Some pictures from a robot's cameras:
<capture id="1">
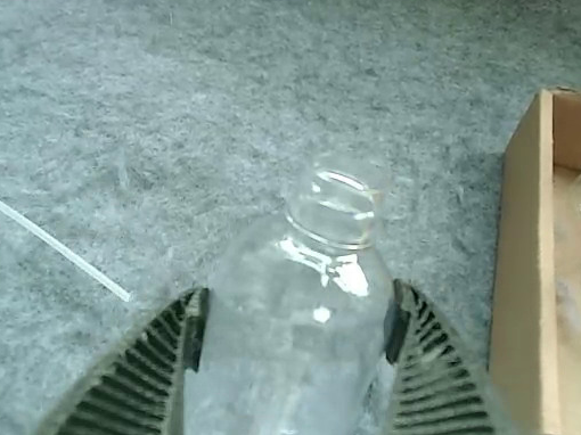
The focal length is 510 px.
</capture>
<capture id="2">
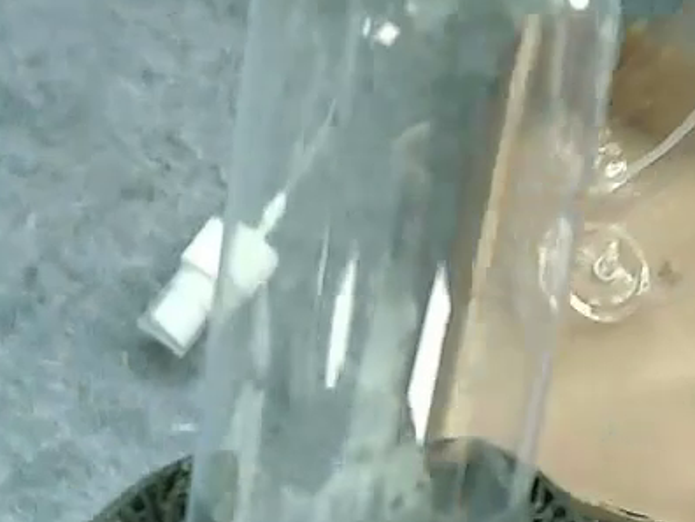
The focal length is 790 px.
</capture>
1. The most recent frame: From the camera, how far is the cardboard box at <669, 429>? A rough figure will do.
I'd estimate 11in.
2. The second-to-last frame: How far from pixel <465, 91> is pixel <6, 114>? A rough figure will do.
approx 9in
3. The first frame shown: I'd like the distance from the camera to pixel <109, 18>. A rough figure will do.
It's roughly 11in from the lens.
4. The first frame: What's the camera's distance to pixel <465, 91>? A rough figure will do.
The camera is 11in from pixel <465, 91>.
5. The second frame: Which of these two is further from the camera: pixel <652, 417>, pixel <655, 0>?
The farther one is pixel <655, 0>.
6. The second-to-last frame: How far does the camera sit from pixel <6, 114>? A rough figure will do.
I'd estimate 9in.
